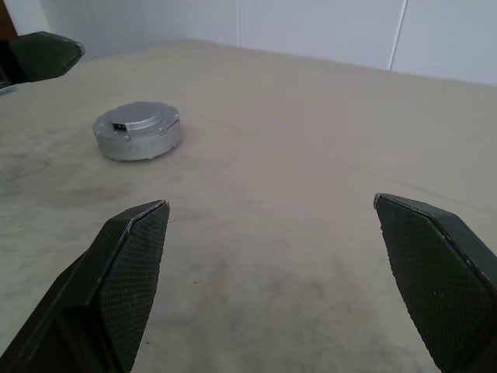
[request] Estimate depth: the round grey metal assembly at (x=135, y=131).
a: 525 mm
b: 305 mm
c: 904 mm
d: 177 mm
[reply] b
[request] Hey, how wide's the round grey metal assembly at (x=135, y=131)?
a: 124 mm
b: 59 mm
c: 85 mm
d: 40 mm
[reply] c
